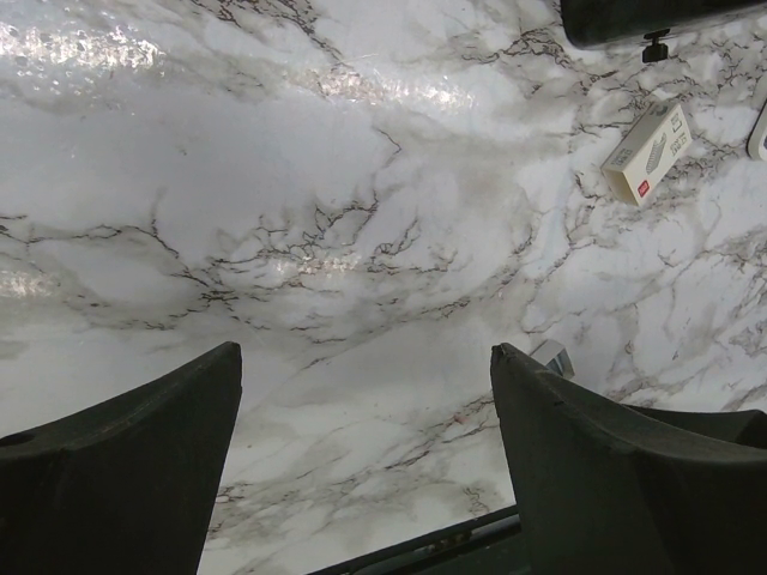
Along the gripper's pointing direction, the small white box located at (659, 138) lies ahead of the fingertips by 6.4 in.
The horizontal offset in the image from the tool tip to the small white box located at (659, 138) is 6.5 in right.
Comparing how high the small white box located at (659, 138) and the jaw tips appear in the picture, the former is higher.
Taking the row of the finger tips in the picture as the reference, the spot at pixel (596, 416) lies below it.
